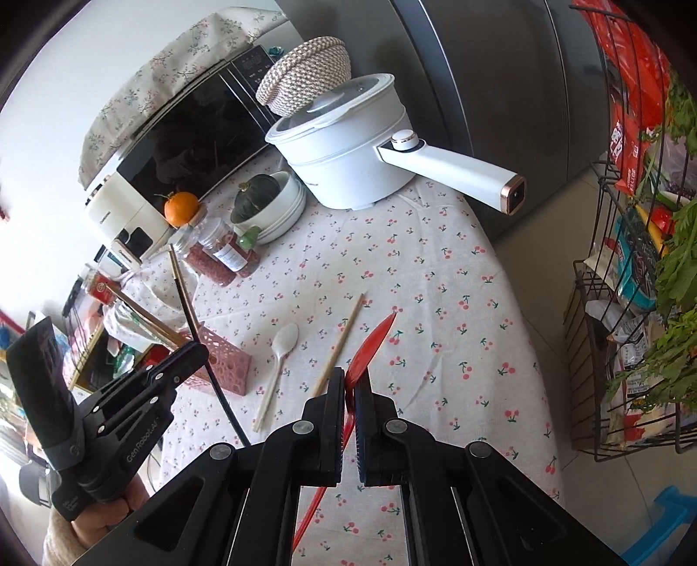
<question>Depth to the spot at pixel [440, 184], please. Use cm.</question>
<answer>Roughly 38.5 cm.</answer>
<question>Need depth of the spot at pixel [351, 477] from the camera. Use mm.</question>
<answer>Roughly 229 mm.</answer>
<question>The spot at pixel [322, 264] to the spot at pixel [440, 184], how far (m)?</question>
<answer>Roughly 0.231 m.</answer>
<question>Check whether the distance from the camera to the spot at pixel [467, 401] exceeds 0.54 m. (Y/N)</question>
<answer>N.</answer>
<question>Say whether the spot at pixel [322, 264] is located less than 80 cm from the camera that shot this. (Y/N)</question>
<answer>Y.</answer>
